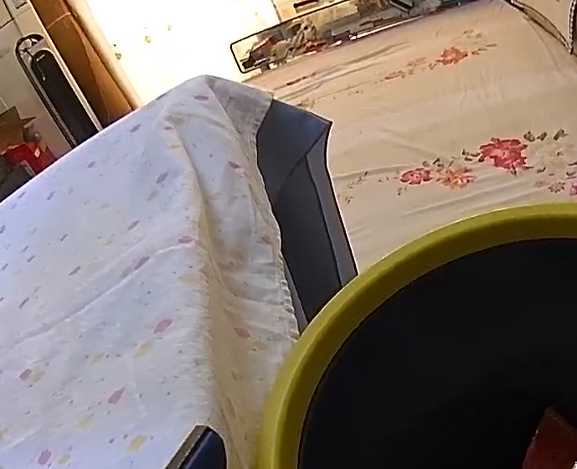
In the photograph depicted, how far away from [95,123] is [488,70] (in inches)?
76.35

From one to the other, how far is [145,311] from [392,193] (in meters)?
0.984

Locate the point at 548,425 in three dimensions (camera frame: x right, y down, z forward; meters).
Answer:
(0.175, 0.130, 0.302)

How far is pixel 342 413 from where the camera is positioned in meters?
0.246

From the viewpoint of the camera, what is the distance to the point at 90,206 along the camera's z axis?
0.390 metres

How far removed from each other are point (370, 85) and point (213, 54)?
1350 mm

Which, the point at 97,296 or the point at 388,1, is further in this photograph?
the point at 388,1

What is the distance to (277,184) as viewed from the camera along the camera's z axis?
50.3cm

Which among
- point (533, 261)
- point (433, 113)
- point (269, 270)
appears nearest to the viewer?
point (533, 261)

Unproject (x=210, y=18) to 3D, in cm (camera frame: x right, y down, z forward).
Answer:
(-47.5, -118.9, 267.4)

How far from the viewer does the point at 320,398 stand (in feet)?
0.779

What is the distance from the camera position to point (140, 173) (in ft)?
1.234

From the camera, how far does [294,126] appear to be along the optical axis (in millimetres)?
503

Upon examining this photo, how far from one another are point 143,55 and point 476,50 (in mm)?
1912

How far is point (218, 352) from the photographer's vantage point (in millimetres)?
230

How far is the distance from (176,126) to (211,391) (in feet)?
0.847

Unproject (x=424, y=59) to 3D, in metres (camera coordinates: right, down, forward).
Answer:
(0.461, -0.645, 1.748)

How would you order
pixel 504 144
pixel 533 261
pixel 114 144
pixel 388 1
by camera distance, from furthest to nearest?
pixel 388 1
pixel 504 144
pixel 114 144
pixel 533 261

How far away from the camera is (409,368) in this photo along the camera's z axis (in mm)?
269

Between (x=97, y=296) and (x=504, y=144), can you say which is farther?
(x=504, y=144)

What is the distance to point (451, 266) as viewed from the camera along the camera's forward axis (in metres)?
0.260

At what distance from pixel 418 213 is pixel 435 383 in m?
0.832

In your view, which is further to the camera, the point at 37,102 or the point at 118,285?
the point at 37,102
